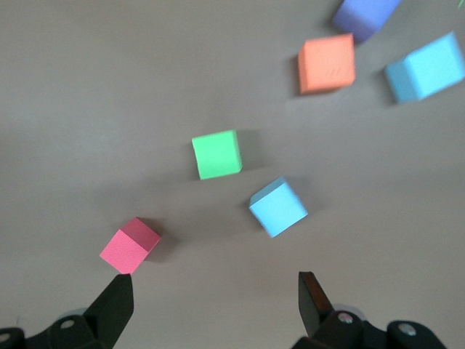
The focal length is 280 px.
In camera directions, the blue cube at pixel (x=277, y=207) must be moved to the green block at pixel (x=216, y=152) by 8.8 cm left, 8.0 cm up and 1.3 cm back.
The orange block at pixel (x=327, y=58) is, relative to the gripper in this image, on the right.
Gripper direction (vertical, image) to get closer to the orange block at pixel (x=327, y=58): up.
